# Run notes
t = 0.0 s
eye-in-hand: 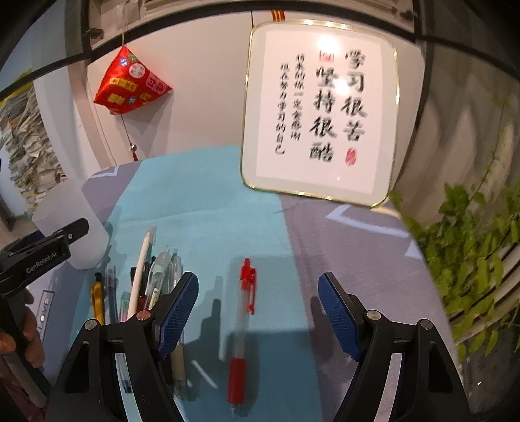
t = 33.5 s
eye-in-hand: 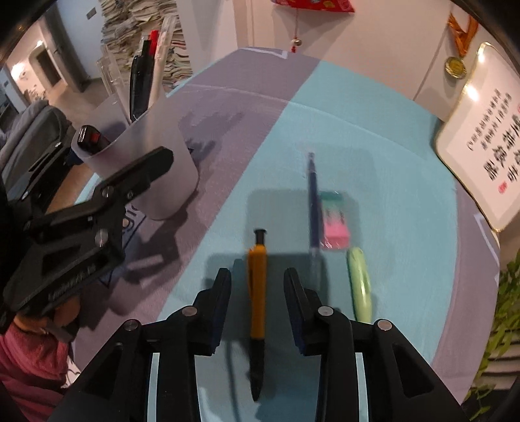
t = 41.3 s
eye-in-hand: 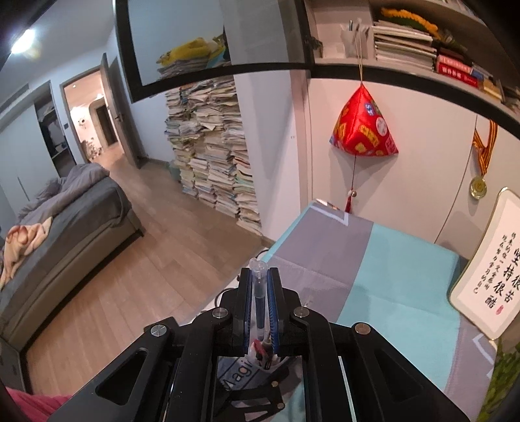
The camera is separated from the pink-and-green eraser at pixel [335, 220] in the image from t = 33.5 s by 14.7cm.
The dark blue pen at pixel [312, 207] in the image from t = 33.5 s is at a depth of 16.0cm.
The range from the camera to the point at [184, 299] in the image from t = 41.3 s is 90.6cm.
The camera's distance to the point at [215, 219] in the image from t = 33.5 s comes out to 16.1cm.
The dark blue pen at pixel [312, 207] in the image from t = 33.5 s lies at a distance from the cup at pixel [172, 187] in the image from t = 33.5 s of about 11.3cm.
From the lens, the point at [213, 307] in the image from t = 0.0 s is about 15.6cm away.
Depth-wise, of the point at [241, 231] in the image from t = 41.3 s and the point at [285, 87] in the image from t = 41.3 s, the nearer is the point at [285, 87] in the image from t = 41.3 s.
